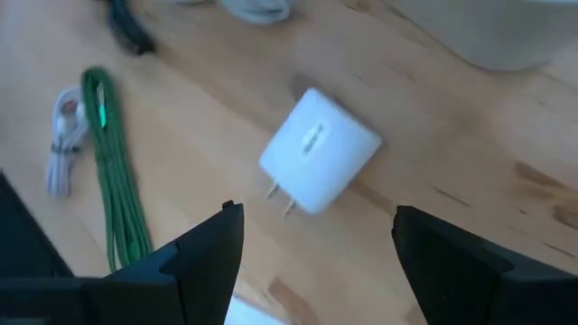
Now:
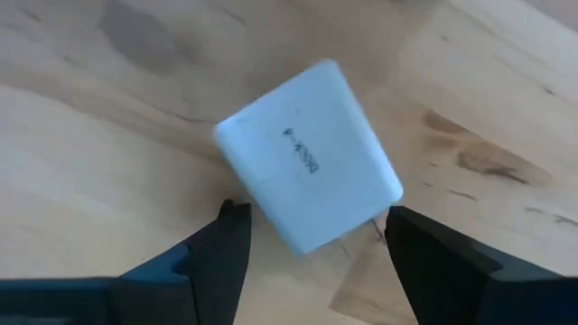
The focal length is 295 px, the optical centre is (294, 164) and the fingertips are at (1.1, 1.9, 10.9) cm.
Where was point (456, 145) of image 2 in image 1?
[552, 199]
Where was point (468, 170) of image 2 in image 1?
[563, 224]
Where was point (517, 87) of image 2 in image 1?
out of view
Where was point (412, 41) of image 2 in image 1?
[505, 105]
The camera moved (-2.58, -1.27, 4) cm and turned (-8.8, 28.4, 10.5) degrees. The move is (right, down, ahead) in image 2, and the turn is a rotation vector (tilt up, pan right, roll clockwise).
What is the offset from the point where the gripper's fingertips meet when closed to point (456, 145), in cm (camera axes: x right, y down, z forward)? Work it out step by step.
In image 1: (552, 199)
Lens distortion: small
Without the rotation = (552, 199) rotated by (8.8, -28.4, -10.5) degrees = (360, 125)
Parallax in x = 360 - 456 = -96 px
Pixels from centre = 360 - 294 = 66 px
Depth = (focal length * move right - pixels from centre * move ahead) / parallax = (295 * (-2.58) - 66 * 4) / (-96) = (-761.1 - 264) / (-96) = -1025.1 / (-96) = 10.7 cm
Right of the camera = (x - centre x) * depth / focal length = (456 - 294) * 10.7 / 295 = 5.9 cm
Down from the camera = (y - centre y) * depth / focal length = (145 - 164) * 10.7 / 295 = -0.7 cm
Offset = (right, down, depth) - fingertips = (5.9, -0.7, 10.7) - (1.1, 1.9, 10.9) = (4.8, -2.6, -0.2) cm
Is that point where the fingertips would close? no
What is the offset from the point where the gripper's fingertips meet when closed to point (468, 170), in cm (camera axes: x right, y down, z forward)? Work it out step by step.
In image 1: (563, 224)
Lens distortion: small
Without the rotation = (563, 224) rotated by (8.8, -28.4, -10.5) degrees = (368, 142)
Parallax in x = 368 - 468 = -100 px
Pixels from centre = 368 - 294 = 74 px
Depth = (focal length * move right - pixels from centre * move ahead) / parallax = (295 * (-2.58) - 74 * 4) / (-100) = (-761.1 - 296) / (-100) = -1057.1 / (-100) = 10.6 cm
Right of the camera = (x - centre x) * depth / focal length = (468 - 294) * 10.6 / 295 = 6.3 cm
Down from the camera = (y - centre y) * depth / focal length = (170 - 164) * 10.6 / 295 = 0.2 cm
Offset = (right, down, depth) - fingertips = (6.3, 0.2, 10.6) - (1.1, 1.9, 10.9) = (5.2, -1.7, -0.3) cm
Is that point where the fingertips would close? no
